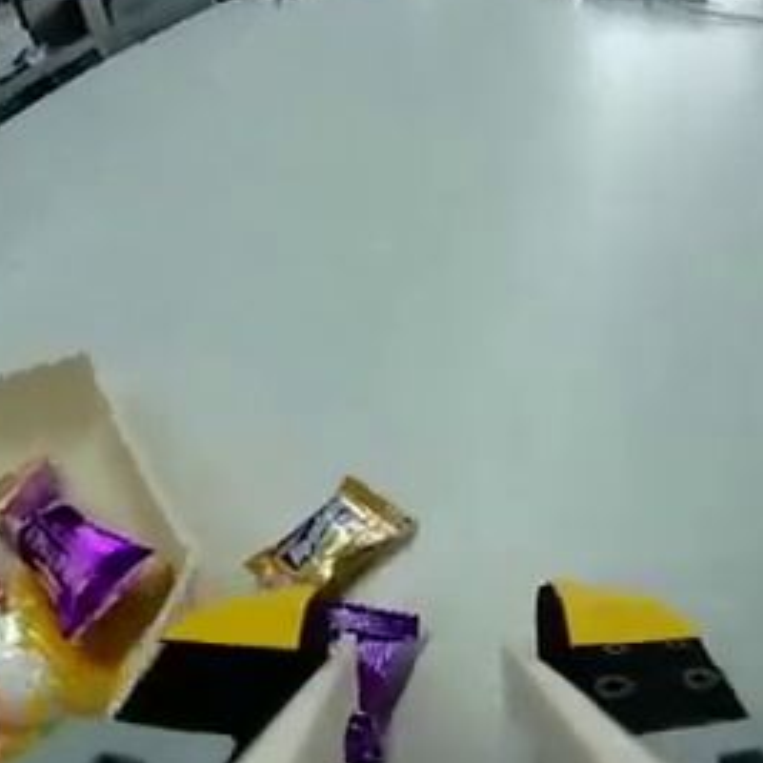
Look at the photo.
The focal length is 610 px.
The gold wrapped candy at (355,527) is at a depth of 16.6cm.
